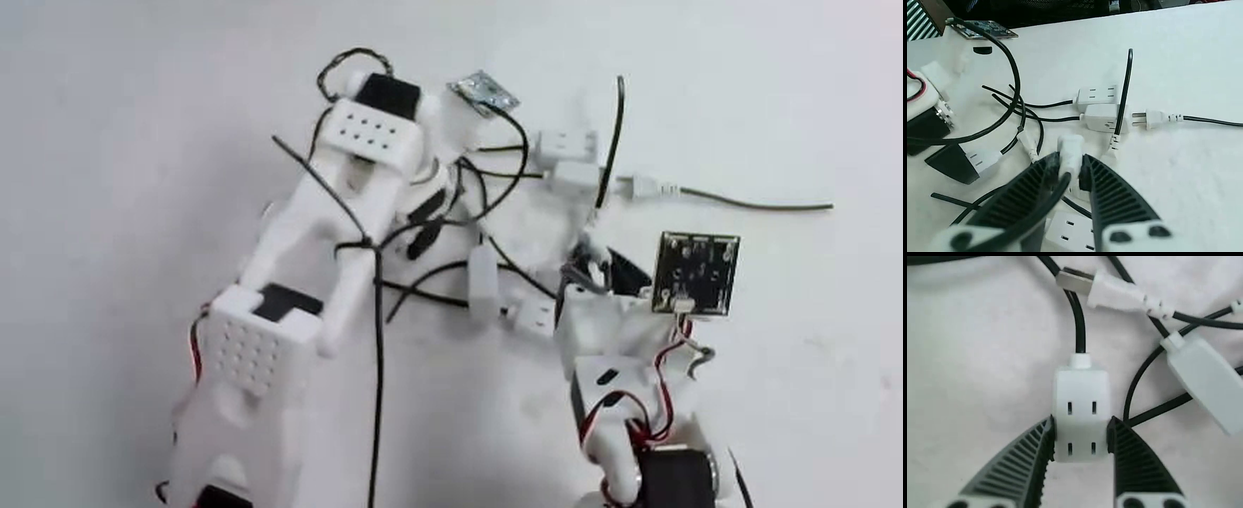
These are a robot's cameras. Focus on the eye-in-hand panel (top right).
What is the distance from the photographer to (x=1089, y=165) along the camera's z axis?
12.1cm

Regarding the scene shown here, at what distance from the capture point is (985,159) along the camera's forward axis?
252 mm

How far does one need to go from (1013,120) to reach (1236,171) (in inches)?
9.63

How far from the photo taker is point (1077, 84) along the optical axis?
12.67 inches

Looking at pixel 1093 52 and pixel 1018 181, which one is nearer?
pixel 1018 181

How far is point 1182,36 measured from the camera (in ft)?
1.125

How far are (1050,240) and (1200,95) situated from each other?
0.226 meters

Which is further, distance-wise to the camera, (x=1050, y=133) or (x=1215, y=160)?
(x=1050, y=133)

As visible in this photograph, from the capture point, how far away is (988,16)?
640mm

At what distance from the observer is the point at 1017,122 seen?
0.300m

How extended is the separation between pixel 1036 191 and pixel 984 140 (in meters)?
0.208

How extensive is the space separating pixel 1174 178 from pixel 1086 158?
13.7 cm

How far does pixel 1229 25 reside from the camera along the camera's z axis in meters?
0.341

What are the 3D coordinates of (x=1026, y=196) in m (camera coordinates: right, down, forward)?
(-0.019, 0.030, 0.098)

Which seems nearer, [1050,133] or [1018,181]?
[1018,181]

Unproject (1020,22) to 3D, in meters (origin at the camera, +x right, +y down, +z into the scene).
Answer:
(-0.138, -0.267, 0.642)

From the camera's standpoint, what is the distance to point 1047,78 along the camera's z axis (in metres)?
0.339

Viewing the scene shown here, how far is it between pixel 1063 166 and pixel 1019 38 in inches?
13.42

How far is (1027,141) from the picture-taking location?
0.899 feet

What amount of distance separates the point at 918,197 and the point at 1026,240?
234mm

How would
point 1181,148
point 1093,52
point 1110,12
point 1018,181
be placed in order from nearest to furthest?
point 1018,181 < point 1181,148 < point 1093,52 < point 1110,12

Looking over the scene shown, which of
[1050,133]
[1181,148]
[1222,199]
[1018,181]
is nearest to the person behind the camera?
[1018,181]

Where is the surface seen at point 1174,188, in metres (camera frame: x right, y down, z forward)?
(0.094, 0.061, 0.221)
